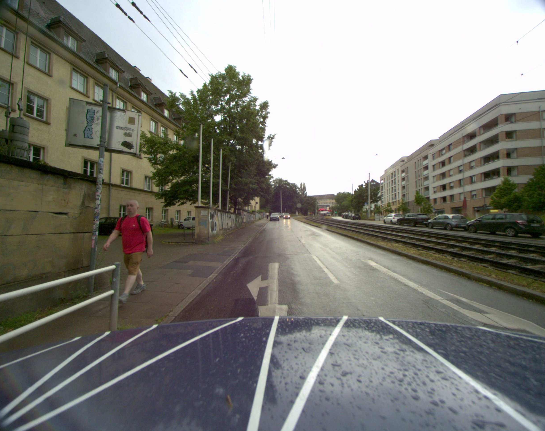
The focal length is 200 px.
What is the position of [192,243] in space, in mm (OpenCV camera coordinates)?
(-4314, 1504, 11045)

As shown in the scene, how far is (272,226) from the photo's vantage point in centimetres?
2491

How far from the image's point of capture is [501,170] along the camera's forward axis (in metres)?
32.4

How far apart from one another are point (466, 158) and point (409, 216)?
30.0 metres

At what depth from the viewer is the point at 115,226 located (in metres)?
3.54

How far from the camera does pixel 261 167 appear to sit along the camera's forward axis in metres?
23.0

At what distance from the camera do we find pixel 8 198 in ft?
8.91

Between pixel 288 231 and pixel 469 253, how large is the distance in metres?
11.4

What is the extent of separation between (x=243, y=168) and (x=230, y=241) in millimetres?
8897

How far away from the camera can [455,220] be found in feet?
58.8

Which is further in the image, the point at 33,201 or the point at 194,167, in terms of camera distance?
the point at 194,167

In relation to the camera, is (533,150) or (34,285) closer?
(34,285)

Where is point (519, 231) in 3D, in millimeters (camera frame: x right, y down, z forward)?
(15718, 1008, 12542)

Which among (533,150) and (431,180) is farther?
(431,180)

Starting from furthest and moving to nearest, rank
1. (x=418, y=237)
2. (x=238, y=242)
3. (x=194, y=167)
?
(x=194, y=167)
(x=418, y=237)
(x=238, y=242)

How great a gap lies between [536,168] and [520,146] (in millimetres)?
3993

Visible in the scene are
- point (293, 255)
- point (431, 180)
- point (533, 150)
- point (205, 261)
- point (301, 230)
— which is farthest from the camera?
point (431, 180)

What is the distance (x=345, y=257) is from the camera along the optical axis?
7283 millimetres

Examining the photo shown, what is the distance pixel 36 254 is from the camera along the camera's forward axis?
3.03 metres

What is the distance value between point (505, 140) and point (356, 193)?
2801 cm

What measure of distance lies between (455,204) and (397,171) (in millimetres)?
35493

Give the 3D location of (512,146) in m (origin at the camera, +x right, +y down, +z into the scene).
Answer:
(38.73, -11.09, 31.79)

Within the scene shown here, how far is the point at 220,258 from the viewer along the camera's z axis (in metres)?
7.67
